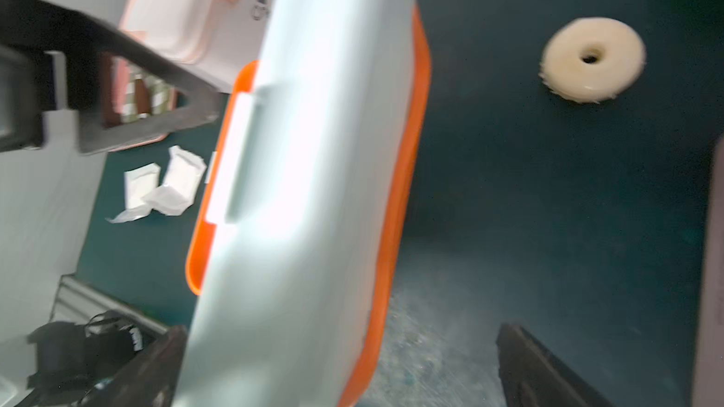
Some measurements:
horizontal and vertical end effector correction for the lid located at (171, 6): 20 cm left / 8 cm up
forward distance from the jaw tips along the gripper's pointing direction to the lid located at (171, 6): 34 cm
